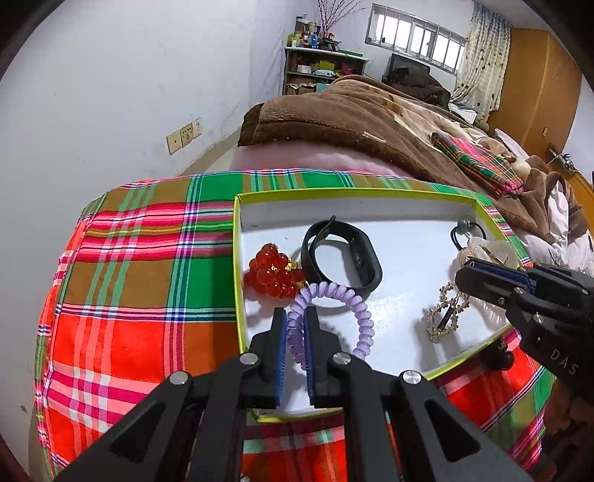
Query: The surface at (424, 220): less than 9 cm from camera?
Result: No.
